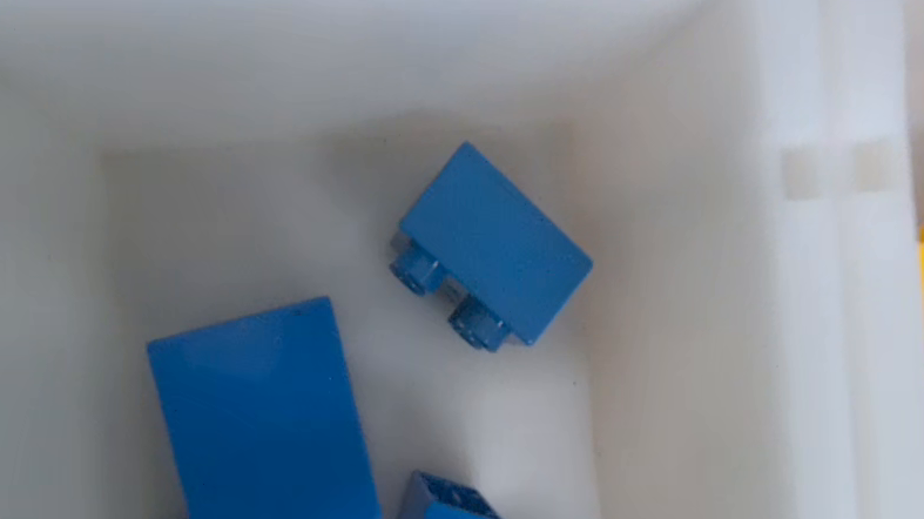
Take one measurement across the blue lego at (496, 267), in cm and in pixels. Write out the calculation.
Actual size ≈ 3.2 cm
Edge pixels: (419, 196), (553, 320)
Size in the image = √((553 - 419)² + (320 - 196)²) = 183 px
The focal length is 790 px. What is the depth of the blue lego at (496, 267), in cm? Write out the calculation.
Depth = focal length · actual size / size in the image = 790 · 3.2 / 183 = 13.8 cm
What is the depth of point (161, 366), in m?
0.134
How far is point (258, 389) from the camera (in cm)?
13.6
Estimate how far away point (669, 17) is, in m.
0.113
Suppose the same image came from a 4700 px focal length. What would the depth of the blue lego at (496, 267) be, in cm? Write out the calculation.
Depth = focal length · actual size / size in the image = 4700 · 3.2 / 183 = 82.2 cm
